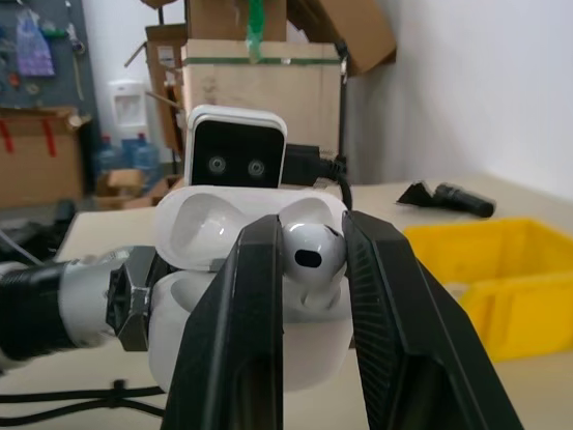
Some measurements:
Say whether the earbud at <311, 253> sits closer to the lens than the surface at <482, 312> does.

Yep

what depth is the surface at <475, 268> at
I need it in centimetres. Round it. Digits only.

44

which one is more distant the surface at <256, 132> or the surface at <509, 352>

surface at <509, 352>

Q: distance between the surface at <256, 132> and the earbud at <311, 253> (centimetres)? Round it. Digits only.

11

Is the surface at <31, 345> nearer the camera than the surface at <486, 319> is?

Yep

